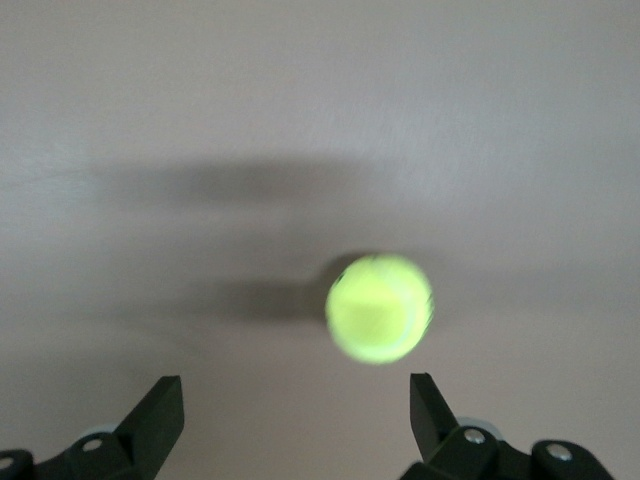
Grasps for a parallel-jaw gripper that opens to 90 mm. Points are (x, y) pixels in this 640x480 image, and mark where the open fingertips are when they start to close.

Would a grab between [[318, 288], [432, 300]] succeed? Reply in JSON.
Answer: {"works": true}

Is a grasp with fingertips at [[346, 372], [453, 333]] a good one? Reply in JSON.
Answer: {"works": false, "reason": "slips"}

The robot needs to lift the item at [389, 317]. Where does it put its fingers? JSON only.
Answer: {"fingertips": [[314, 318], [441, 284]]}

